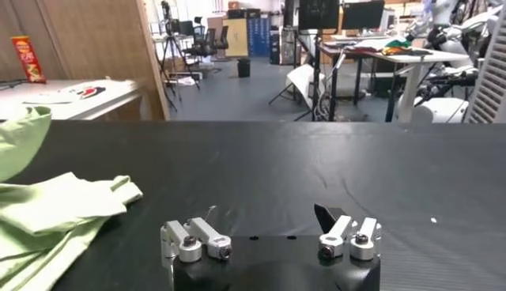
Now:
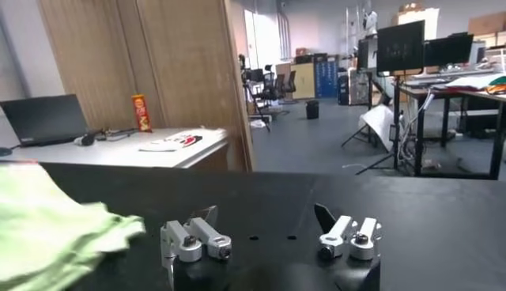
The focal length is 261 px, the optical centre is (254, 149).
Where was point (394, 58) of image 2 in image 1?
[313, 17]
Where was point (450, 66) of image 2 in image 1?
[364, 30]
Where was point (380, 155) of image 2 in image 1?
[303, 112]
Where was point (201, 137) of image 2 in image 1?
[104, 89]
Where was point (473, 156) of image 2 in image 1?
[376, 113]
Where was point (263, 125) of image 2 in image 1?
[193, 82]
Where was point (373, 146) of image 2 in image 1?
[297, 104]
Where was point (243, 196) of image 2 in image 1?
[132, 143]
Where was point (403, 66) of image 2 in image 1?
[320, 25]
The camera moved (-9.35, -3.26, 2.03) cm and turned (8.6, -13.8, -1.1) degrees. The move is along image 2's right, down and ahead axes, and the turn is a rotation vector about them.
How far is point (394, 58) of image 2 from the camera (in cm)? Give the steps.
Match in image 1: (313, 17)
Lens distortion: small
With the camera's turn undone = (313, 17) rotated by (-8.6, 13.8, 1.1) degrees = (380, 56)
Disparity in x = 380 - 394 = -14 px
Pixels from centre = 380 - 254 = 126 px
Depth = (focal length · move right - pixels from centre · move ahead) / disparity = (261 · (-9.35) - 126 · 2.03) / (-14) = (-2440.35 - 255.78) / (-14) = -2696.13 / (-14) = 192.6 cm
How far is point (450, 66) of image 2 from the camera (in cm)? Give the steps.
Match in image 1: (364, 30)
Lens distortion: small
With the camera's turn undone = (364, 30) rotated by (-8.6, 13.8, 1.1) degrees = (441, 64)
Disparity in x = 441 - 450 = -9 px, too small to triangulate
Estimated depth ≈ 327.6 cm
